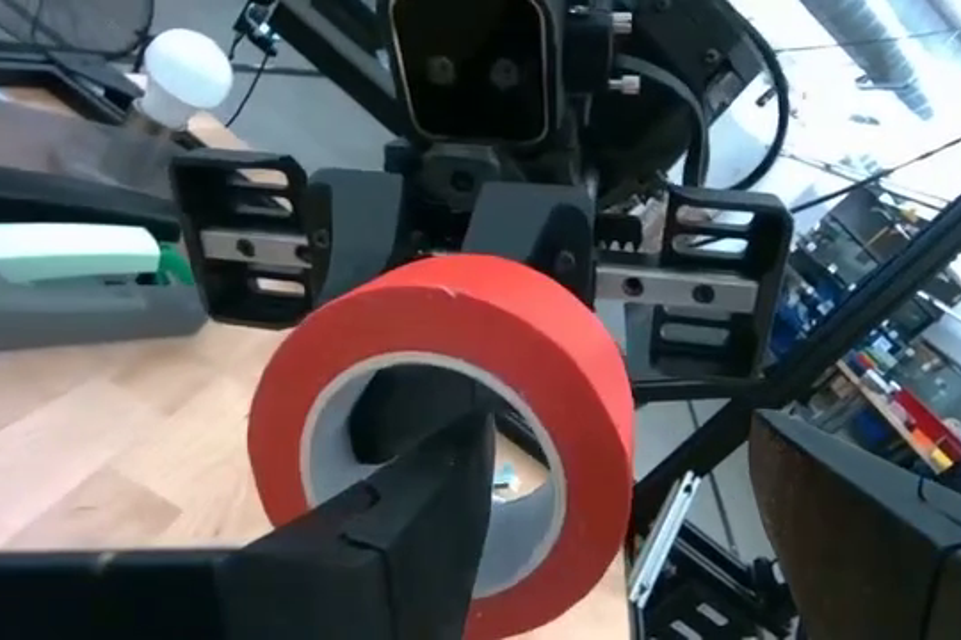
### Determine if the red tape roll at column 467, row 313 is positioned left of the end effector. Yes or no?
Yes.

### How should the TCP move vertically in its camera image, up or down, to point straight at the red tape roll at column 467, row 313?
Up.

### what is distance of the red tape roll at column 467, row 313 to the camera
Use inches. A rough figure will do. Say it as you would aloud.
Three inches.

